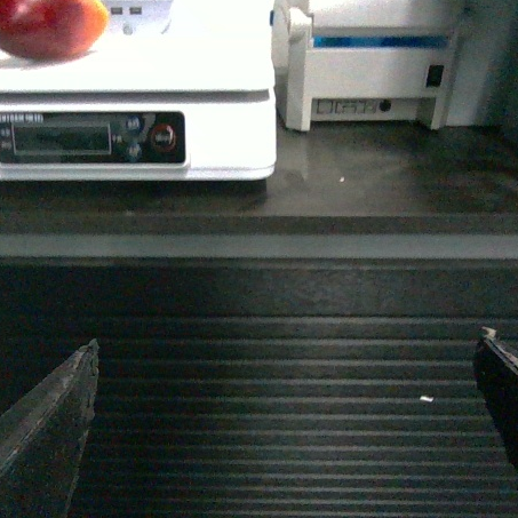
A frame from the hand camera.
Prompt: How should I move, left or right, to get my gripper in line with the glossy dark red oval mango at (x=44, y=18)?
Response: Left, as far as I can tell.

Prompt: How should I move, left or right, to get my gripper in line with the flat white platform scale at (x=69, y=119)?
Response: Left, as far as I can tell.

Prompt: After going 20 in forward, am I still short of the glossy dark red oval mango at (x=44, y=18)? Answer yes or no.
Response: No

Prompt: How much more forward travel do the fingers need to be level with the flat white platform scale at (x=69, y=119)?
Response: 9.2 in from the fingertips.

